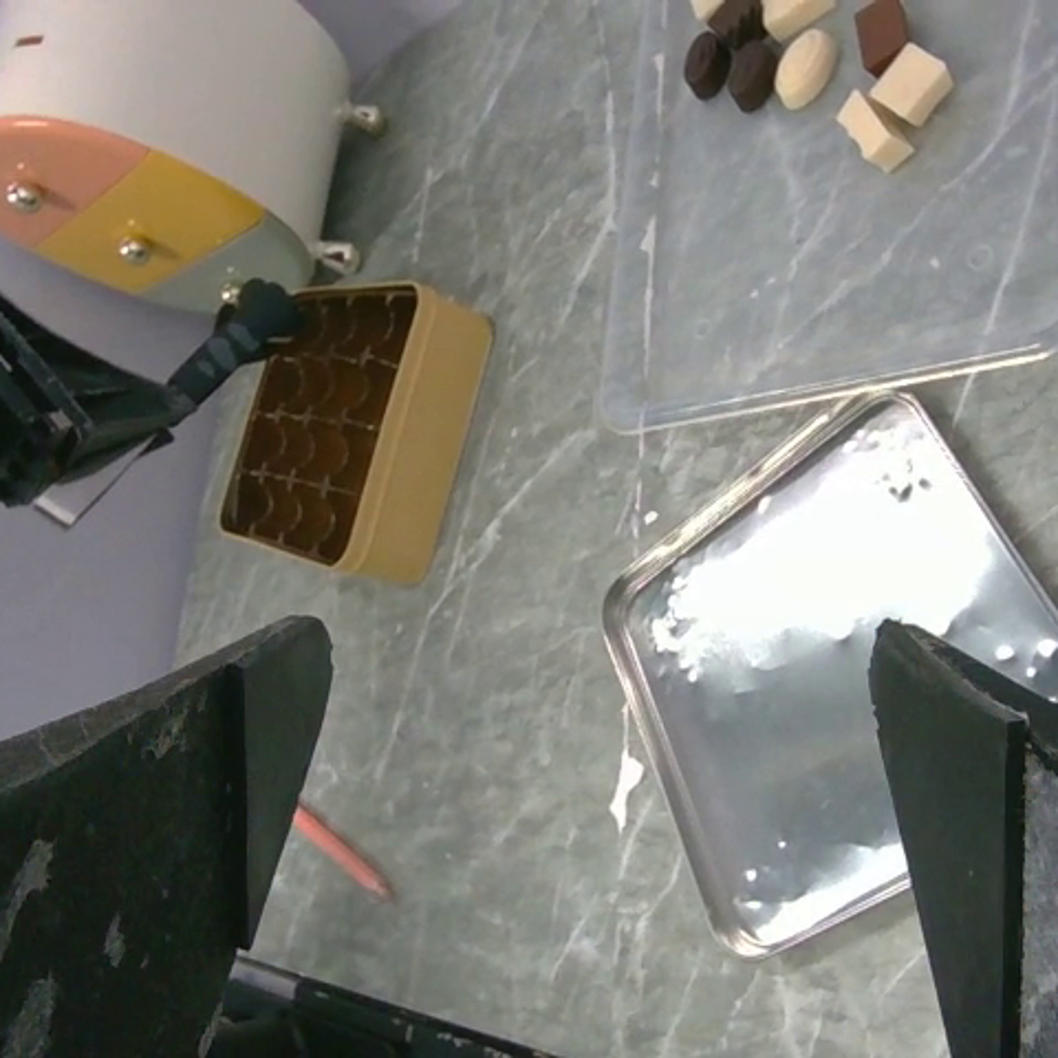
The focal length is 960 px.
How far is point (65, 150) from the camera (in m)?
0.595
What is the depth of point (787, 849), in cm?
39.0
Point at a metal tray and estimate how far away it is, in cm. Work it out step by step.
Position in the image: (847, 538)
Edge pixels: (664, 785), (1014, 551)
Apparent size = sqrt((1014 - 664)^2 + (785 - 551)^2) = 421 px
Physical size: about 18.4 cm
Distance from the camera = focal length * physical size / apparent size = 960 * 18.4 / 421 = 42.0 cm
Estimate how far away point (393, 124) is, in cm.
76.4
